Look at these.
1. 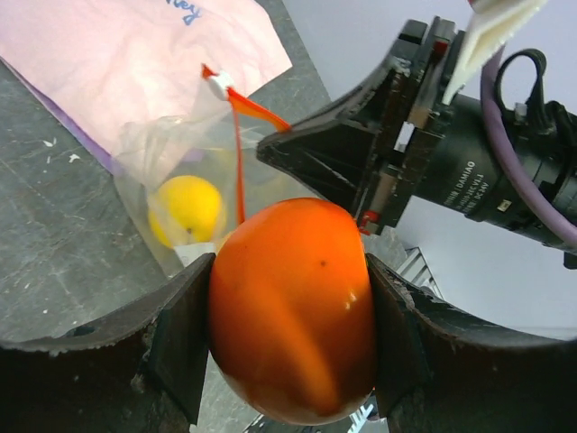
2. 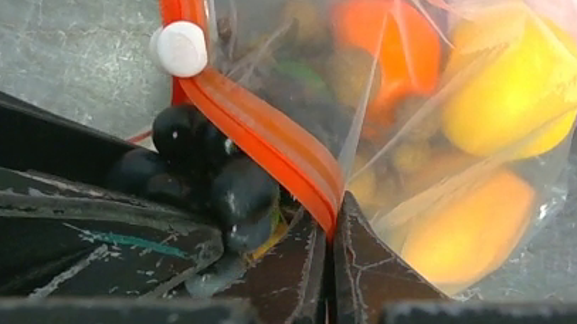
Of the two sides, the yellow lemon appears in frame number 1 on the left.
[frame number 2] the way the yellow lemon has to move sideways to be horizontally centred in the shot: left.
